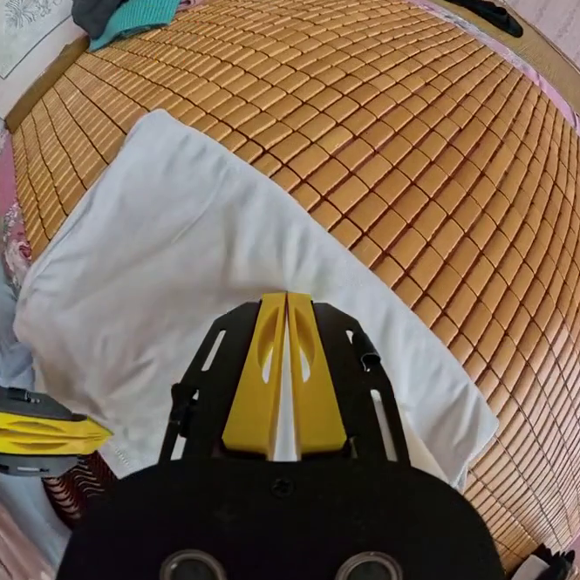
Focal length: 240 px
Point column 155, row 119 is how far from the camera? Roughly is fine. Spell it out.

Eighteen centimetres.

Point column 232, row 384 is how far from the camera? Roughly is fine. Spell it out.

Seven centimetres.

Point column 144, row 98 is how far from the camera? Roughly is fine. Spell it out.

Twenty-one centimetres.

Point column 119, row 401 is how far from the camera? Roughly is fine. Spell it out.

Sixteen centimetres.

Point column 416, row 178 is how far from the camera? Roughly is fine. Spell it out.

Nineteen centimetres.

